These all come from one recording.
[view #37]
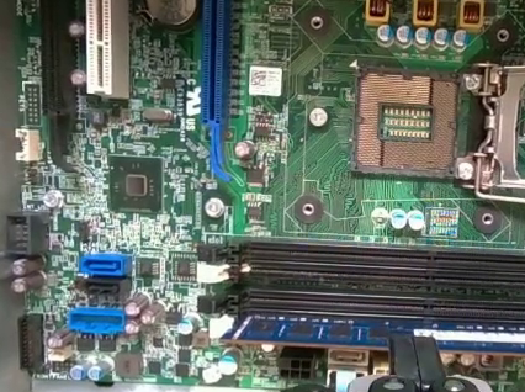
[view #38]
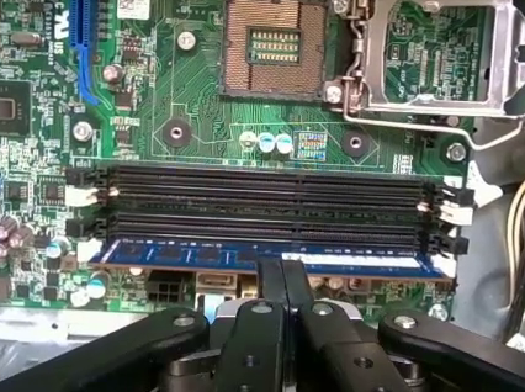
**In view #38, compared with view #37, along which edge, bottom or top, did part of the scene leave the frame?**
top

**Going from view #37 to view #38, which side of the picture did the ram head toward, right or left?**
left

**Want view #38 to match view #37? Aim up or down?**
up

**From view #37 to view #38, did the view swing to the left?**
no

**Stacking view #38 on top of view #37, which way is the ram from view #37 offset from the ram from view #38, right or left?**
right

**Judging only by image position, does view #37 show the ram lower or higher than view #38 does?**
lower

